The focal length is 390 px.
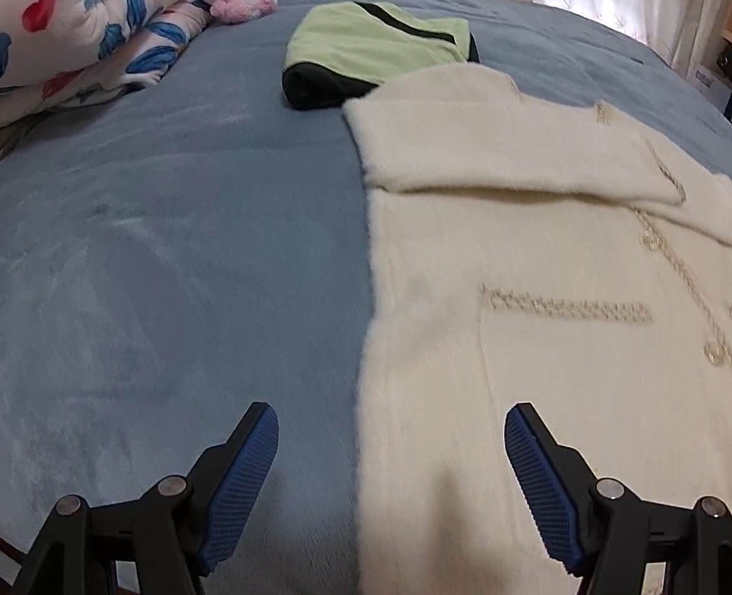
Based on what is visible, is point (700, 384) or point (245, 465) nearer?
point (245, 465)

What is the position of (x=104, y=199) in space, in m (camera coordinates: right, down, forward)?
(-0.279, -0.106, 0.337)

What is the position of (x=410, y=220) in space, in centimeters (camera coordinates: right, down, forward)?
(3.5, -6.0, 30.1)

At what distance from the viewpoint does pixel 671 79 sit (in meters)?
0.70

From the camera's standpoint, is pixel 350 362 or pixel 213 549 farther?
pixel 350 362

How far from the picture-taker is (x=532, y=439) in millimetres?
90

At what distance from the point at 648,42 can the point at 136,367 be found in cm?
173.2

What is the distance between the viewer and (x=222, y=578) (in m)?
0.15

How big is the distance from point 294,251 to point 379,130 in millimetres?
176

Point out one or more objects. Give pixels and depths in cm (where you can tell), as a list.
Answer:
- flowered quilt (42,34)
- cream fuzzy cardigan (547,287): 26.0 cm
- blue bedspread (137,274): 26.9 cm

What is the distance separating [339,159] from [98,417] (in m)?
0.31

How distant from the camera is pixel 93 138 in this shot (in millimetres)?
429

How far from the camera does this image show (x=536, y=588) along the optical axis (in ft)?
0.43

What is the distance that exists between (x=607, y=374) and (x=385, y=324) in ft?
0.49

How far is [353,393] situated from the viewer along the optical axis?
0.22 m

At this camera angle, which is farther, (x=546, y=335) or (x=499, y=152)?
(x=499, y=152)

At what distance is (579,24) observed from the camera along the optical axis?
857mm

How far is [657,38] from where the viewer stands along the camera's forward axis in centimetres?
88.9
